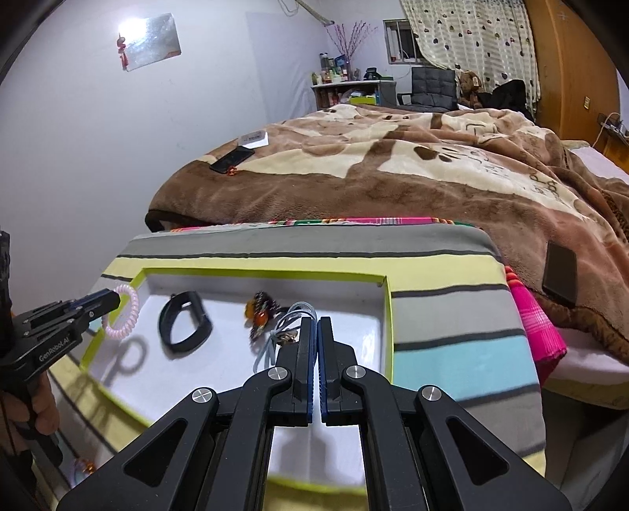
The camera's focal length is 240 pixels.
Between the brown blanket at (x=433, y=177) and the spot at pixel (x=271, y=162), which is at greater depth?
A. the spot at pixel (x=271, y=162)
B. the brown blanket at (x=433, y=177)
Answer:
A
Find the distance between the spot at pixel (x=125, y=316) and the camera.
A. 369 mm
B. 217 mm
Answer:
B
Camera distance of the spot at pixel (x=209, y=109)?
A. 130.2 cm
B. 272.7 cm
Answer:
A
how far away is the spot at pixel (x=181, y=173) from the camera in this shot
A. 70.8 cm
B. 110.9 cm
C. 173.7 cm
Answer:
A
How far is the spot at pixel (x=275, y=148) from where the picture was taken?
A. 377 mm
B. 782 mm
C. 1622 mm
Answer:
B
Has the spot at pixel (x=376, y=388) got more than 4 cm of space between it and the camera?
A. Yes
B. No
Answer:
A
